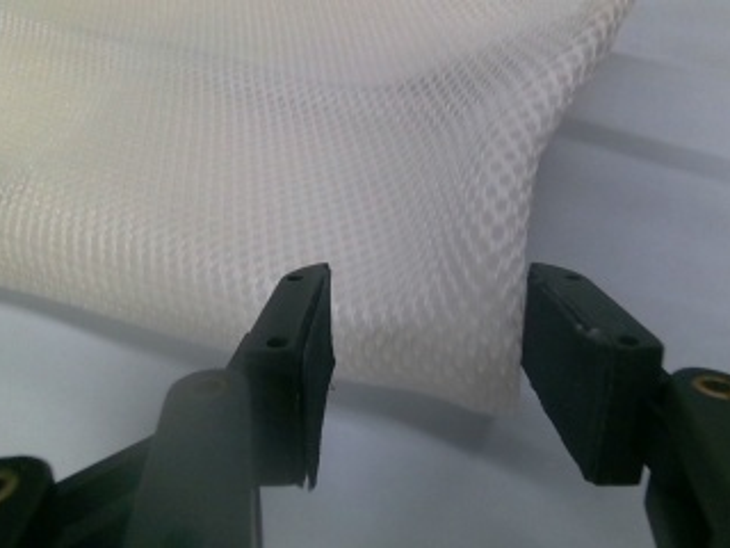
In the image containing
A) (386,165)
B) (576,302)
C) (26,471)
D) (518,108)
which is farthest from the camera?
(386,165)

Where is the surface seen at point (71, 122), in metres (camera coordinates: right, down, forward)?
(-0.117, -0.061, 0.202)

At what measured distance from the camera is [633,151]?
172 millimetres

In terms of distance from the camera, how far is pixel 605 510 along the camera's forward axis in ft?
0.396

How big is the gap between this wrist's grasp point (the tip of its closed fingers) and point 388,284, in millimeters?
15

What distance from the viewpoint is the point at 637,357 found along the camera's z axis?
0.067 metres

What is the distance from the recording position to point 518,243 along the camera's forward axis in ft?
0.333

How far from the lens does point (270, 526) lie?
0.430 ft

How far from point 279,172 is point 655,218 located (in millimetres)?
128

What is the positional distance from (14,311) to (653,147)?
234 mm

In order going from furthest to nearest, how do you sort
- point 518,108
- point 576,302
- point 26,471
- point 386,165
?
point 386,165 → point 518,108 → point 576,302 → point 26,471

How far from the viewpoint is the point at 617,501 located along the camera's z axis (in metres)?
0.121

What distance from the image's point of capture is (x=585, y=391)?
74mm

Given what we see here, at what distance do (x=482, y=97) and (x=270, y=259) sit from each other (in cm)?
9.2

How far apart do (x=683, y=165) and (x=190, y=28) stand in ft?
0.685

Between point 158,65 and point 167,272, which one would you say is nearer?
point 167,272

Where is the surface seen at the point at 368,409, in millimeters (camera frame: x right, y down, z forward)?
(1, 39, 142)

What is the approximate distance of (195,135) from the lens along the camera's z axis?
19.0 cm

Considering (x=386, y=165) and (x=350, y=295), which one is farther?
(x=386, y=165)

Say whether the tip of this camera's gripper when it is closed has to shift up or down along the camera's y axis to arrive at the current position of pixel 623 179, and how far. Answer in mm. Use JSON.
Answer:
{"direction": "up", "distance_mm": 39}

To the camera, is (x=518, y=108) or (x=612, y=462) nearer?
(x=612, y=462)

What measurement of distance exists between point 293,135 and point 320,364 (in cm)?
12.2

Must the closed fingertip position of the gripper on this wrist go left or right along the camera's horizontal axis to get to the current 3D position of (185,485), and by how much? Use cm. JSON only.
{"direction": "left", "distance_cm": 3.2}

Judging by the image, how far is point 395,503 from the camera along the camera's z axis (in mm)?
130

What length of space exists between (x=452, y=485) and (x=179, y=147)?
150mm

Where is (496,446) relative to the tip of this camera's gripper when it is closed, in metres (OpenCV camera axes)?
(0.022, 0.040, 0.021)

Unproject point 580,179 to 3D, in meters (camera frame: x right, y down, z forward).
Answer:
(0.076, -0.033, 0.170)
